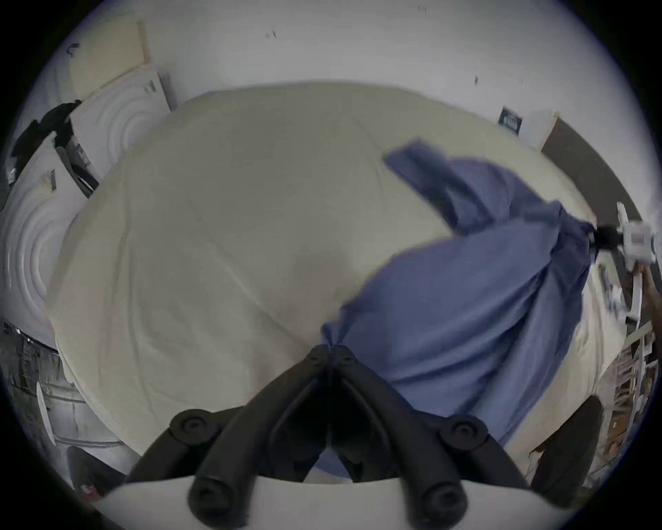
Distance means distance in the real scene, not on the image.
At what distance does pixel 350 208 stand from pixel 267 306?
0.420ft

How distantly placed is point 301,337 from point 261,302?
4.5cm

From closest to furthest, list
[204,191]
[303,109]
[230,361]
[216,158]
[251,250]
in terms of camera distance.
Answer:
[230,361] → [251,250] → [204,191] → [216,158] → [303,109]

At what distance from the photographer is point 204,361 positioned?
13.1 centimetres

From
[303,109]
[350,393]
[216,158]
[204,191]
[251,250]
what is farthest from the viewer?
[303,109]

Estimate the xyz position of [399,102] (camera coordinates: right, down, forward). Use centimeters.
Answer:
(21.2, -50.4, 44.4)

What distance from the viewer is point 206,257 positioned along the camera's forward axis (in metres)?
0.173

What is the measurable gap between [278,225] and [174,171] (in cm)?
26.6

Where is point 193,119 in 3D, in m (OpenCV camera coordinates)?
(-0.417, -0.443, 0.383)

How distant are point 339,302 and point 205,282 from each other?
0.420 feet

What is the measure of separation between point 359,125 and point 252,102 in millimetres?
369

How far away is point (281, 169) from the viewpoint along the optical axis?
23.1cm

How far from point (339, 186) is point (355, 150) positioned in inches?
3.63

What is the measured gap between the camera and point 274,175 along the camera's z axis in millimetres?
226

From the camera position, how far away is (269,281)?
164 millimetres

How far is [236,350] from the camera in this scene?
138mm

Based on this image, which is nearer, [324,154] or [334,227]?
[334,227]

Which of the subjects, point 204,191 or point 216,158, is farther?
point 216,158

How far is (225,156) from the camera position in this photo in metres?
0.254

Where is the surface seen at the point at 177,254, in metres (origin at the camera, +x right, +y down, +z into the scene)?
(-0.172, -0.013, 0.175)

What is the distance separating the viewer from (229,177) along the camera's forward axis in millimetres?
228

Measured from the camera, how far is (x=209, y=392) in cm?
11.9

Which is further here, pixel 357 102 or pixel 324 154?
pixel 357 102
